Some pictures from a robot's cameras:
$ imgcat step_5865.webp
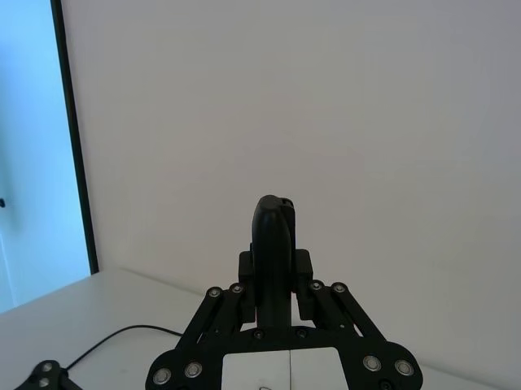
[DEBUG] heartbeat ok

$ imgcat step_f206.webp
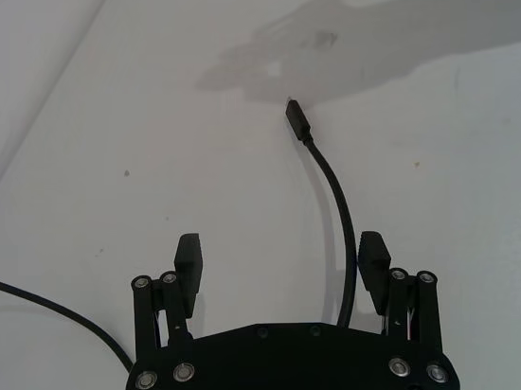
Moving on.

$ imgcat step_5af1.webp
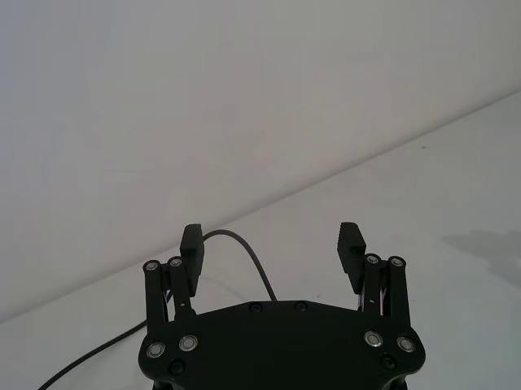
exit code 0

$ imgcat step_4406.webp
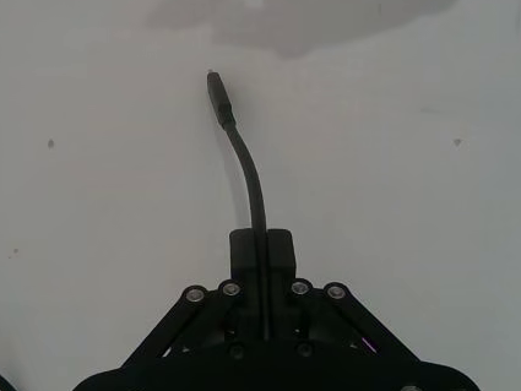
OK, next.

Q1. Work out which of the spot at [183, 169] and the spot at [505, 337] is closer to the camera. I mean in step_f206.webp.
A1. the spot at [505, 337]

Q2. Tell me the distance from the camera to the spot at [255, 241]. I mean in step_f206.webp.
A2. 215 mm

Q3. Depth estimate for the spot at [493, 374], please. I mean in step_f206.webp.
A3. 154 mm

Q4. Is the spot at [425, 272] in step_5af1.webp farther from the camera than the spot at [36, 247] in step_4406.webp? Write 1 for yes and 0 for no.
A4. 1

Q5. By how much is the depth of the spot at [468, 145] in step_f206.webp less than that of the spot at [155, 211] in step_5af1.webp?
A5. 205 mm

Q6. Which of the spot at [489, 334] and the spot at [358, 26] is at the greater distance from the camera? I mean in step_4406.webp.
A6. the spot at [358, 26]

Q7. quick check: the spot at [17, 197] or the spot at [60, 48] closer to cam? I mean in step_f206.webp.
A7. the spot at [17, 197]

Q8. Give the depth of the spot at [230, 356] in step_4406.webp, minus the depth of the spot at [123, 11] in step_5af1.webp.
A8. -204 mm

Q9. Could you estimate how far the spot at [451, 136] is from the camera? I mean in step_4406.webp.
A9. 193 mm

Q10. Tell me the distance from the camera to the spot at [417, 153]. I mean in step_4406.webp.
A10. 193 mm

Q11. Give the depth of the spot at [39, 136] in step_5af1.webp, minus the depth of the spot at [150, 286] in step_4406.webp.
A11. 117 mm

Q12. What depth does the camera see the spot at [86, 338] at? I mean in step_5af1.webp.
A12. 347 mm

